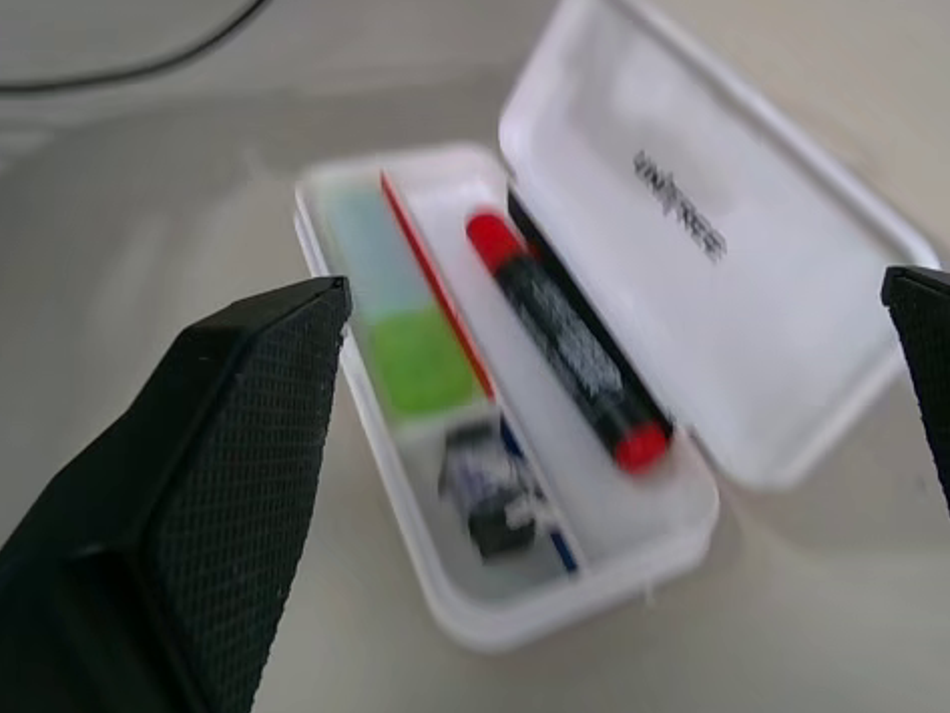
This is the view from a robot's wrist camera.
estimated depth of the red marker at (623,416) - 24 cm.
